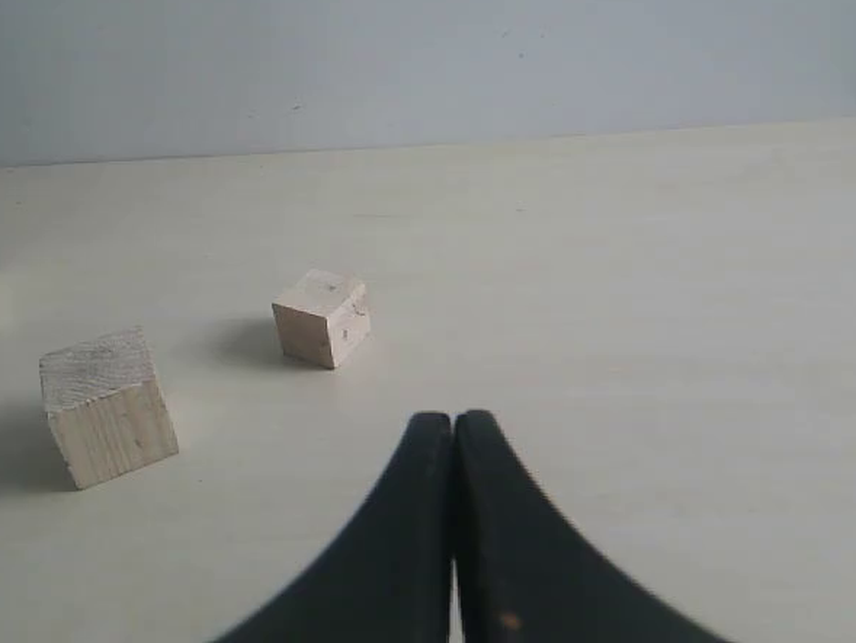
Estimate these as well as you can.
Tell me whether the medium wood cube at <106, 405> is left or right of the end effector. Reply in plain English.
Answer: To center on the medium wood cube at <106, 405>, the arm must translate left.
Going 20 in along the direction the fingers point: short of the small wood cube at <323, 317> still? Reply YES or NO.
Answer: NO
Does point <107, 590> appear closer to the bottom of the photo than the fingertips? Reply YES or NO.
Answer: YES.
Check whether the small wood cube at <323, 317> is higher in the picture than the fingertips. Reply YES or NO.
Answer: YES.
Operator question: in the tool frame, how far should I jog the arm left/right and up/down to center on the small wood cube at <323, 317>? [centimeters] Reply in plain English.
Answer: The sideways and vertical offset from the gripper's axis to the small wood cube at <323, 317> is 6.6 cm left and 9.3 cm down.
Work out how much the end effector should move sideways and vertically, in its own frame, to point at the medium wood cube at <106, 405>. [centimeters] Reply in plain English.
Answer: The alignment correction needed for the medium wood cube at <106, 405> in the gripper's frame is 15.8 cm left and 10.6 cm down.
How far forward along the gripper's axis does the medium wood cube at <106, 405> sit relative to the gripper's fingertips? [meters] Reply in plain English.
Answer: Moving straight along its axis, the tool tip reaches the level of the medium wood cube at <106, 405> after 0.196 m.
